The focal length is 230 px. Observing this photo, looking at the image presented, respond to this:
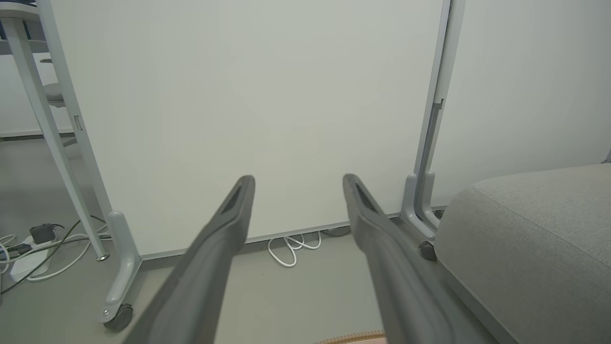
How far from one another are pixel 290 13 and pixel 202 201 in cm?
56.8

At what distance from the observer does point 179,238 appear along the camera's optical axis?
0.718m

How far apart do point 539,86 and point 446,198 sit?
53.5cm

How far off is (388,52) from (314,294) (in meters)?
0.730

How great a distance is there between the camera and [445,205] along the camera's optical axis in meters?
0.963

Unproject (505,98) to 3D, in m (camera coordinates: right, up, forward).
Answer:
(0.718, 0.238, 0.816)

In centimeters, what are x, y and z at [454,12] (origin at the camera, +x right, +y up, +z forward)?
(43.5, 44.6, 66.1)

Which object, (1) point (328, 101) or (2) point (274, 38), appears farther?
(1) point (328, 101)

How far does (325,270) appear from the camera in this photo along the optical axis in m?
0.754

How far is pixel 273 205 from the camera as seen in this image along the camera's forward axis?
2.486 ft

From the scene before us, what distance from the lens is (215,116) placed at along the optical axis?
2.021 ft

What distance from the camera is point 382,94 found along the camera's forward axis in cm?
70.6

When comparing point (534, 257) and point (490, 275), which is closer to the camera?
point (534, 257)

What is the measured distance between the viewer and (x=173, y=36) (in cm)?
53.0

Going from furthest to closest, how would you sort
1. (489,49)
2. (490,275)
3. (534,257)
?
(489,49), (490,275), (534,257)

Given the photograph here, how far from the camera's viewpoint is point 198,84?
1.899 ft

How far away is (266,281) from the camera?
71.8 centimetres

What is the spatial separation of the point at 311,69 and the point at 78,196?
0.825 meters

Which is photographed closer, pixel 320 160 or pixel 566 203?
pixel 566 203

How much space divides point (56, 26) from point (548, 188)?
1124 millimetres

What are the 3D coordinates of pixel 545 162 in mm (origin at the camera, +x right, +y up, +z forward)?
(1071, 9, 997)

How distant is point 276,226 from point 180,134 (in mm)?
407

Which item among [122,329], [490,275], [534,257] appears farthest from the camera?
[122,329]
